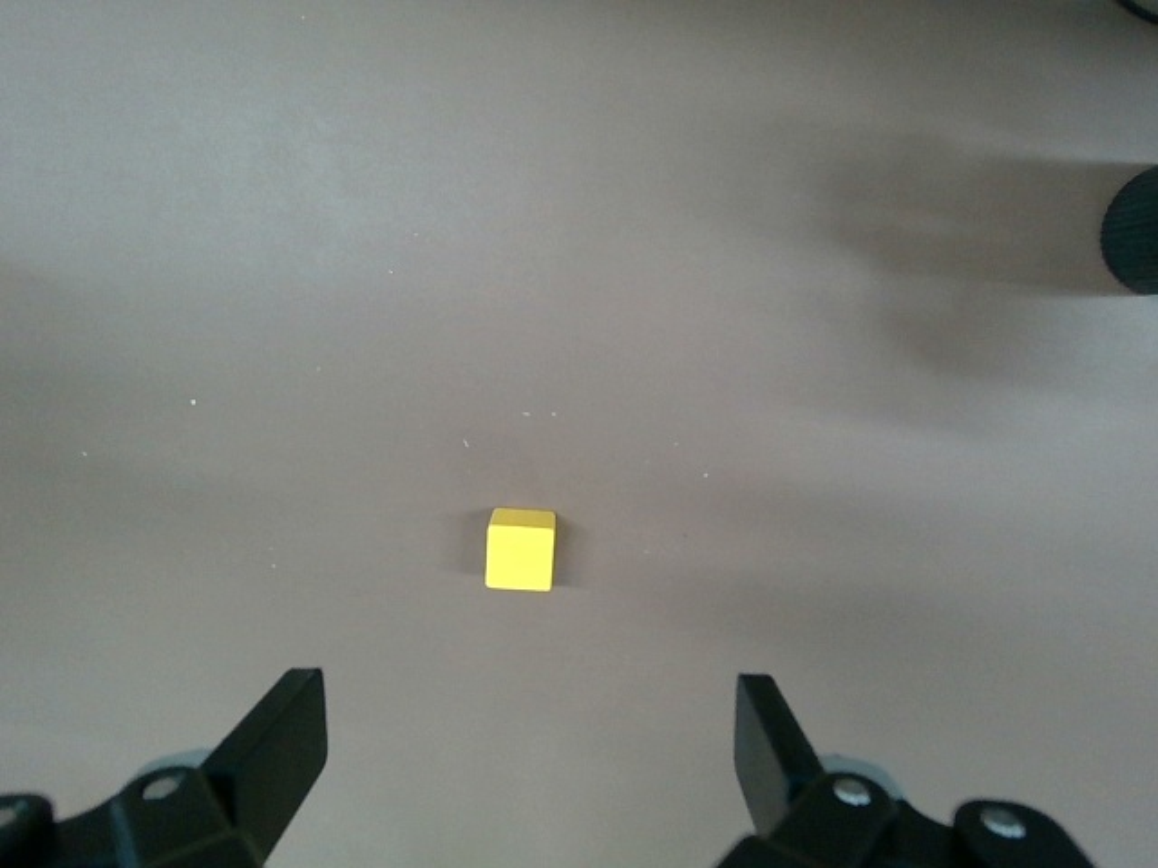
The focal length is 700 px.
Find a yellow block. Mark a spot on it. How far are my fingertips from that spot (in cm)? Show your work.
Where the fingertips would meet: pixel (537, 691), depth ≈ 16.4 cm
Yellow block: pixel (520, 534), depth ≈ 52.5 cm
Forward = object depth − fingertip depth = 52.5 − 16.4 = 36.1 cm
Right of the fingertips ≈ -3.7 cm
Down from the fingertips ≈ 1.3 cm
Straight-line distance = √(forward² + right² + down²) = √(36.1² + (-3.7)² + 1.3²) = 36.3 cm
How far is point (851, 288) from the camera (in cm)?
52.9
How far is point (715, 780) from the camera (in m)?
0.614
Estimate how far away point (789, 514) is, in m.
0.565
